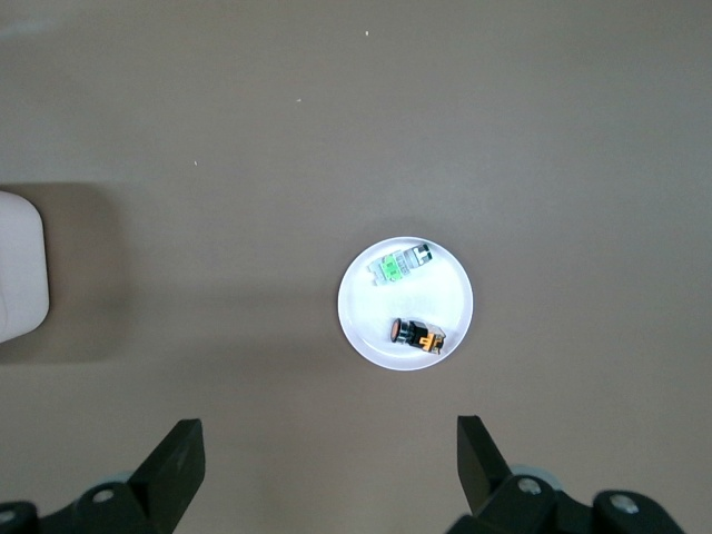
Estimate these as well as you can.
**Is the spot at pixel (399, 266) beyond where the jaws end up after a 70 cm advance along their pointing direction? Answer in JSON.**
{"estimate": false}

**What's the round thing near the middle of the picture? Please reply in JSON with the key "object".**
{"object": "white plate"}

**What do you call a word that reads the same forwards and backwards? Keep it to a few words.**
A palindrome

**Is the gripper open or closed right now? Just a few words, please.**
It's open.

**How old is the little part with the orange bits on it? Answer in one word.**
Unknown

